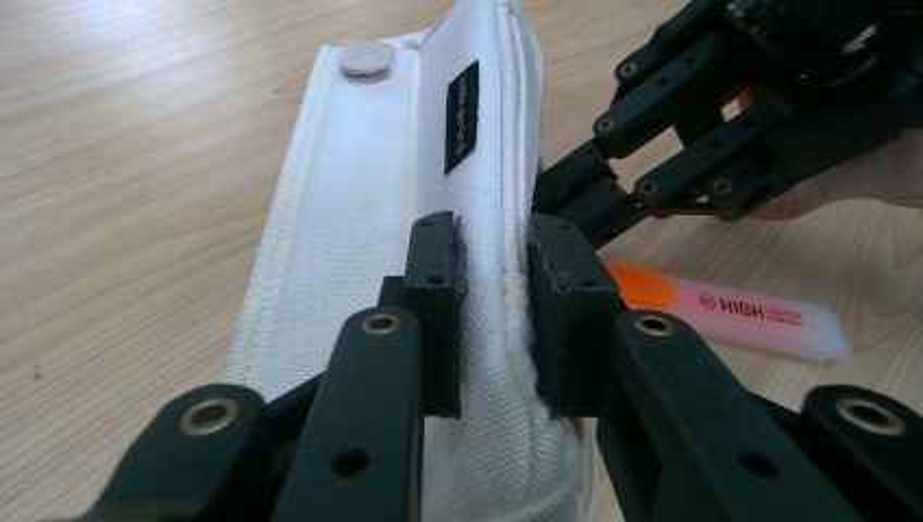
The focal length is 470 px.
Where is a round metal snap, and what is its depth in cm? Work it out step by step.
Location: (362, 57)
Edges: (340, 59), (390, 59)
Size in the image = 390 − 340 = 50 px
Real size ≈ 2.5 cm
Depth = focal length × real size / size in the image = 470 × 2.5 / 50 = 23.5 cm
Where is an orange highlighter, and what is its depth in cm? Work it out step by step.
Location: (728, 320)
Edges: (720, 340), (730, 291)
Size in the image = √((730 − 720)² + (340 − 291)²) = 50 px
Real size ≈ 2.2 cm
Depth = focal length × real size / size in the image = 470 × 2.2 / 50 = 20.7 cm
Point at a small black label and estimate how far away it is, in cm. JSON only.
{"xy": [464, 114], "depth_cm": 15.7}
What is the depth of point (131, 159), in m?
0.21
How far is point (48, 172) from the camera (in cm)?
19.8
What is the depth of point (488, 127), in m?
0.14
